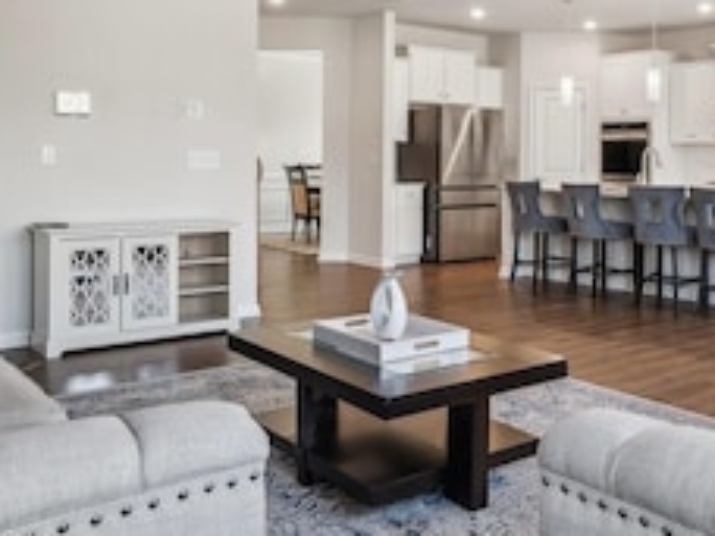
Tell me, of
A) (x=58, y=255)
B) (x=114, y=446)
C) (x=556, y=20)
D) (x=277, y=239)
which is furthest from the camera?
(x=277, y=239)

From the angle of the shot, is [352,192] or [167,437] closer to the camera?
[167,437]

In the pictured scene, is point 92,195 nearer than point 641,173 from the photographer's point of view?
Yes

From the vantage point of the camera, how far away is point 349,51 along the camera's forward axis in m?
8.71

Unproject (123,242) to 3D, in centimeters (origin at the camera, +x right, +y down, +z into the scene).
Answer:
(-129, -18, 535)

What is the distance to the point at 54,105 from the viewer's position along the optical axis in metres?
5.36

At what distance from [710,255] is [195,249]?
12.4 ft

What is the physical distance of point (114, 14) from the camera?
547cm

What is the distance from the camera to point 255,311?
20.2ft

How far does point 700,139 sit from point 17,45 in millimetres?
6446

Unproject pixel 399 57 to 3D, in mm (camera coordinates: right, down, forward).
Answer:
(459, -2145, 8626)

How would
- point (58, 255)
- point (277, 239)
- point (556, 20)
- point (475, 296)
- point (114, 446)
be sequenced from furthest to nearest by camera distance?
1. point (277, 239)
2. point (556, 20)
3. point (475, 296)
4. point (58, 255)
5. point (114, 446)

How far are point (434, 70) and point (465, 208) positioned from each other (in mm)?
1495

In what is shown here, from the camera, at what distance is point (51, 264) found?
203 inches

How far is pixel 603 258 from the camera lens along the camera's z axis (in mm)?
6866

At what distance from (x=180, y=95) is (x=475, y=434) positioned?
3.65 m

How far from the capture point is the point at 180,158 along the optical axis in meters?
5.84

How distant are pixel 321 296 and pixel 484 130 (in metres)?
3.07

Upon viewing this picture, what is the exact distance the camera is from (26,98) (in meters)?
5.28

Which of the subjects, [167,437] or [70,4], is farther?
[70,4]

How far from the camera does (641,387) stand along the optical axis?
422 cm

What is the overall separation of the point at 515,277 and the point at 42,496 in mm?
6845

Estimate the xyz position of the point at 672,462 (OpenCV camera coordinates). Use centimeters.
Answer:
(47, 29, 126)
